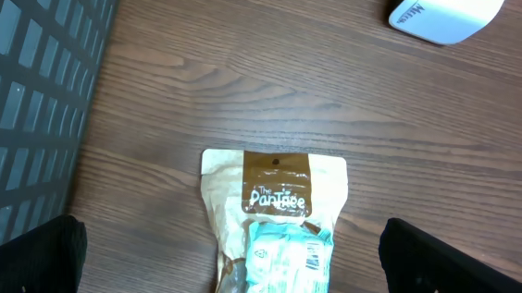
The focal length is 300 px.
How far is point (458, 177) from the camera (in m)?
0.35
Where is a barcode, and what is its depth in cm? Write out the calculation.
Pixel: (313, 246)
Edge pixels: (313, 269), (314, 242)
Apparent span = √((314 − 313)² + (269 − 242)²) = 27 px
Real span ≈ 2.3 cm
Distance = focal length × real span / apparent span = 300 × 2.3 / 27 = 25.6 cm
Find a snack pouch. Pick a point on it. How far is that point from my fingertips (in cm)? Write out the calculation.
Where the fingertips would meet: at (223, 233), depth ≈ 9.5 cm
Snack pouch: at (274, 195), depth ≈ 29.6 cm
Ahead = object depth − fingertip depth = 29.6 − 9.5 = 20.1 cm
Right of the fingertips ≈ 4.8 cm
Down from the fingertips ≈ 3.3 cm
Total distance = √(ahead² + right² + down²) = √(20.1² + 4.8² + 3.3²) = 20.9 cm
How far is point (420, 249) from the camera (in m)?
0.07
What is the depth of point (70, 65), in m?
0.23
